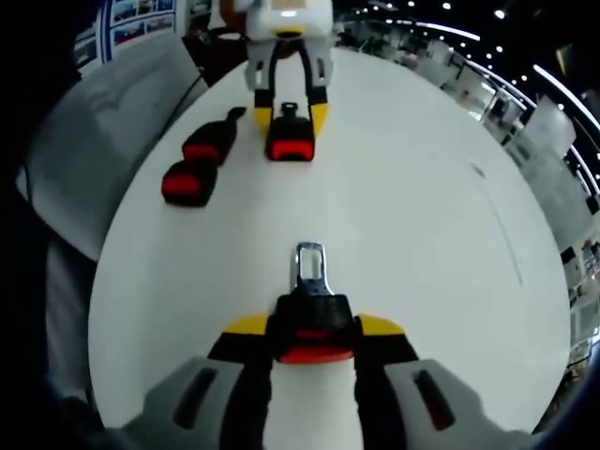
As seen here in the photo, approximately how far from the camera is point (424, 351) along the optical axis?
123 millimetres

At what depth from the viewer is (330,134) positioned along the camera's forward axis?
256 millimetres

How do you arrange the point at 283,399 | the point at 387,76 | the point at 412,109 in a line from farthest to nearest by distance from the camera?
the point at 387,76, the point at 412,109, the point at 283,399

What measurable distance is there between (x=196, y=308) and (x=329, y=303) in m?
0.10

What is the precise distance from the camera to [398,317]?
138 millimetres

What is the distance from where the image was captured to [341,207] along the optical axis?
0.19 meters

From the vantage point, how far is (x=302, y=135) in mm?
196

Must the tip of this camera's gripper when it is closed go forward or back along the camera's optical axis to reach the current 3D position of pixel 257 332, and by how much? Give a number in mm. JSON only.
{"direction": "back", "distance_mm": 42}

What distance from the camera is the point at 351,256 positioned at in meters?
0.16

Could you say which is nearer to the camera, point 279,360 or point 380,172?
point 279,360

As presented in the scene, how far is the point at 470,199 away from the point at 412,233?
172mm

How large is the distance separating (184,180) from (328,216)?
0.14 m

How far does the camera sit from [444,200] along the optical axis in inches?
8.71

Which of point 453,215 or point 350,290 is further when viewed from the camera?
point 453,215

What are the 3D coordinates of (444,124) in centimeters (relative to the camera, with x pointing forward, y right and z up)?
(41.0, 40.1, 30.8)

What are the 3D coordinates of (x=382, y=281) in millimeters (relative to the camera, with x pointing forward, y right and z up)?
(154, 63, -43)

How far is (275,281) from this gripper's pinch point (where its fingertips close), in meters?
0.04

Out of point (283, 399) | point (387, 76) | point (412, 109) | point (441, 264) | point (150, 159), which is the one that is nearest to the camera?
point (283, 399)

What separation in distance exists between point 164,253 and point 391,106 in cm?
51.5

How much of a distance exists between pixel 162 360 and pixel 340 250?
17.6 centimetres

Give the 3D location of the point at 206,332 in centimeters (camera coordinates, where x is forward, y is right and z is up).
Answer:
(11.7, -7.2, -7.4)

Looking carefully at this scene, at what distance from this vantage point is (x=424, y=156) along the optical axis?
0.889ft

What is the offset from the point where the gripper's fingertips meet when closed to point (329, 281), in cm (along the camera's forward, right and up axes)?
(2.4, 1.4, 2.2)

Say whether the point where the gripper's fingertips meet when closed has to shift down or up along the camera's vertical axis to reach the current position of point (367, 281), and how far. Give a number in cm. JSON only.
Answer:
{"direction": "up", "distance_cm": 2.0}

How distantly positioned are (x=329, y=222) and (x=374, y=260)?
0.171 feet

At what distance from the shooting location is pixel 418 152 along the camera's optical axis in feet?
0.90

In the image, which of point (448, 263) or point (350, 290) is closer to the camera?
point (350, 290)
